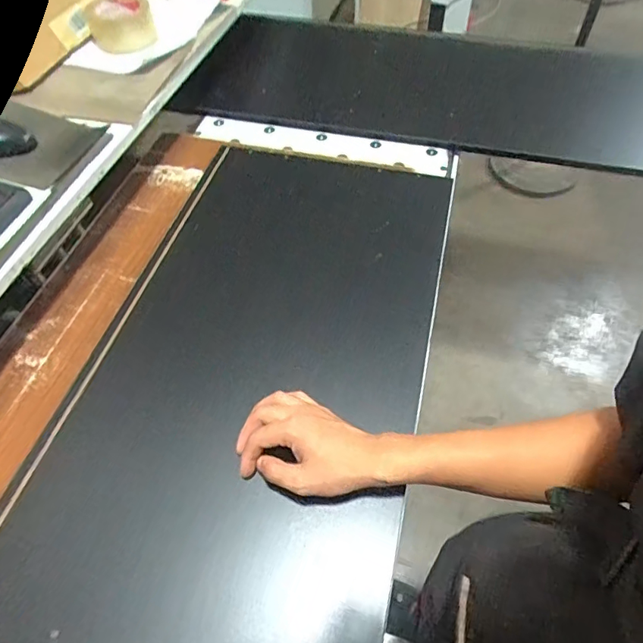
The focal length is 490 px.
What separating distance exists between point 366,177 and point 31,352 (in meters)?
0.55

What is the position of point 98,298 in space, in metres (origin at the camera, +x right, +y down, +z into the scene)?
(-0.303, -0.032, 0.676)

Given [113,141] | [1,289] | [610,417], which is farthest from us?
[113,141]

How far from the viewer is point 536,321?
172.1 cm

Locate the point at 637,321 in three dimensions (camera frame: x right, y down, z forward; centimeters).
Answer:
(115.9, -0.1, 175.0)

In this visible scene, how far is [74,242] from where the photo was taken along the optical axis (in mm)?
729

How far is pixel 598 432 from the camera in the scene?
41.3 cm

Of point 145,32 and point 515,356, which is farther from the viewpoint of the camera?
point 515,356

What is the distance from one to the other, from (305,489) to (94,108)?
0.64 meters

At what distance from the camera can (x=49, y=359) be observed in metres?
0.63

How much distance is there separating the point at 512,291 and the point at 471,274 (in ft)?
0.55

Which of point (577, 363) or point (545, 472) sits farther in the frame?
point (577, 363)

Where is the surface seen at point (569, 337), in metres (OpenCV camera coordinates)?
(0.872, 0.054, 1.685)

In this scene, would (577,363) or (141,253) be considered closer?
(141,253)

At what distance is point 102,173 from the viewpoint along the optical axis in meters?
0.66

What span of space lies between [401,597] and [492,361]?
79.0 cm

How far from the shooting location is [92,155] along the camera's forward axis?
2.240 feet

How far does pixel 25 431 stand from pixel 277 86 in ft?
2.56

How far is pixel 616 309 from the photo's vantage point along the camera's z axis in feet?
5.86

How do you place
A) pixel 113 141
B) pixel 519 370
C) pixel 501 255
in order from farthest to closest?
1. pixel 501 255
2. pixel 519 370
3. pixel 113 141

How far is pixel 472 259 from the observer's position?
5.998ft

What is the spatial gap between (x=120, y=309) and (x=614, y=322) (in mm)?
1719

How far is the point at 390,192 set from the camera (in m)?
0.79
